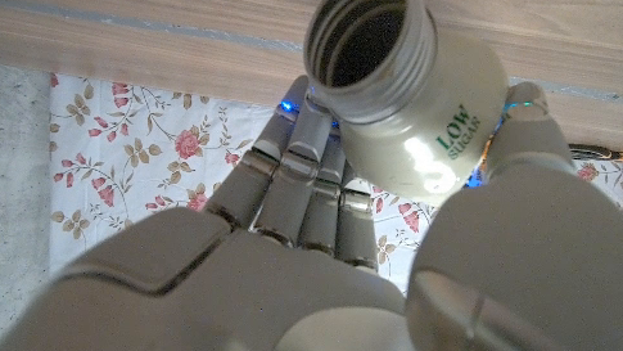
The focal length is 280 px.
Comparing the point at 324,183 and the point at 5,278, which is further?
the point at 5,278

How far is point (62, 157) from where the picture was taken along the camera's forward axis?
54.5 cm

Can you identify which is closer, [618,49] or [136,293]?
[136,293]

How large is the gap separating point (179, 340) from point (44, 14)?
38.6cm

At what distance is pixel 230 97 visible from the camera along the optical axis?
0.492 m

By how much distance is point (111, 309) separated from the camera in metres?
0.052

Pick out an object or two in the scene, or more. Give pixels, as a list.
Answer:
- white open-mouthed jar (409,98)

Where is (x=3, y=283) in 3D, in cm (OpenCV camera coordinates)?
(-60.2, 19.6, 57.1)

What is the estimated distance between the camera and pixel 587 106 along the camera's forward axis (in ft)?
1.006

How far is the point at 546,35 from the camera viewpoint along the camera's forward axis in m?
0.197

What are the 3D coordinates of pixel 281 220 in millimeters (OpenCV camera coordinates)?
(-10, 15, 102)

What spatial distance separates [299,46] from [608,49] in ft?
0.782

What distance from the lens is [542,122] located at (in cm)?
8.7

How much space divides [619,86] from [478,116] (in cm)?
28.1

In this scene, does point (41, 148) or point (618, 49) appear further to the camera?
point (41, 148)

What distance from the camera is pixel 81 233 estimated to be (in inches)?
21.55

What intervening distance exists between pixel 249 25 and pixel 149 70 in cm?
24.2

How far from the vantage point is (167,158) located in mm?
543
